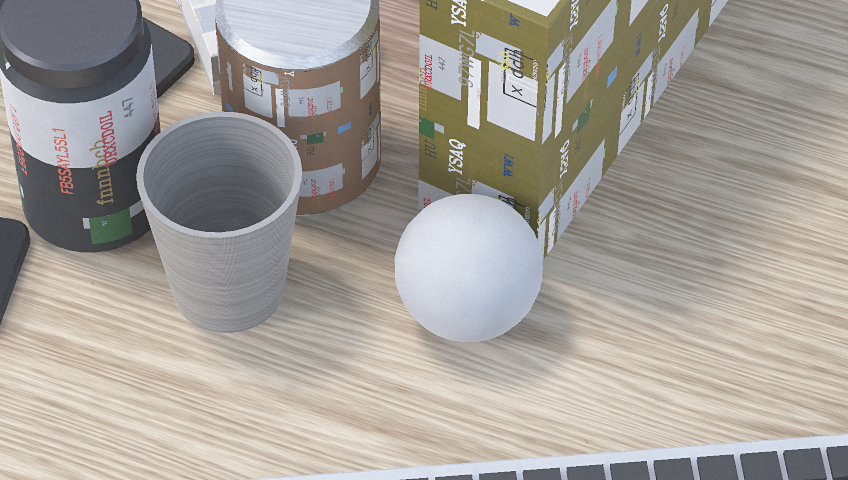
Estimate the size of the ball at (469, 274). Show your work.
Physical size ≈ 6.5 cm
Endpoints: (469, 194), (469, 341)
Size in pixels = 341 − 194 = 147 px
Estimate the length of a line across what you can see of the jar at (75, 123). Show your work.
Physical size ≈ 6.7 cm
Endpoints: (9, 130), (158, 115)
Size in pixels = √((158 − 9)² + (130 − 115)²) = 150 px
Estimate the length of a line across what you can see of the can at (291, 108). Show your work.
Physical size ≈ 7.3 cm
Endpoints: (222, 108), (380, 108)
Size in pixels = 380 − 222 = 158 px
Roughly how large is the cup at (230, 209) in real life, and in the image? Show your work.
Physical size ≈ 10.0 cm
Endpoints: (199, 114), (267, 318)
Size in pixels = √((267 − 199)² + (318 − 114)²) = 215 px
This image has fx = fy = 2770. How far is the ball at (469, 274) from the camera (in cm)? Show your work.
Depth = focal length × physical size ÷ size in pixels = 2770 × 6.5 ÷ 147 = 122.5 cm
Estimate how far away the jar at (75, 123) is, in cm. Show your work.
Depth = focal length × physical size ÷ size in pixels = 2770 × 6.7 ÷ 150 = 123.7 cm
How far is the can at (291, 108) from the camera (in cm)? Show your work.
Depth = focal length × physical size ÷ size in pixels = 2770 × 7.3 ÷ 158 = 128.0 cm
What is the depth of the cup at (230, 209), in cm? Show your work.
Depth = focal length × physical size ÷ size in pixels = 2770 × 10.0 ÷ 215 = 128.8 cm
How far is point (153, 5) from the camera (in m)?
1.39
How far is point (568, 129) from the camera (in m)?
1.24
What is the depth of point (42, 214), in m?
1.27
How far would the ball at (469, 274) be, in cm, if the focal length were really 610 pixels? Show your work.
Depth = focal length × physical size ÷ size in pixels = 610 × 6.5 ÷ 147 = 27.0 cm
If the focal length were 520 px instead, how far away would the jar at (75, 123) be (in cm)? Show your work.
Depth = focal length × physical size ÷ size in pixels = 520 × 6.7 ÷ 150 = 23.2 cm
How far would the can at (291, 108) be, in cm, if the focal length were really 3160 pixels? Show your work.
Depth = focal length × physical size ÷ size in pixels = 3160 × 7.3 ÷ 158 = 146.0 cm
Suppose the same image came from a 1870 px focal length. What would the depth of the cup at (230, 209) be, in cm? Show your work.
Depth = focal length × physical size ÷ size in pixels = 1870 × 10.0 ÷ 215 = 87.0 cm
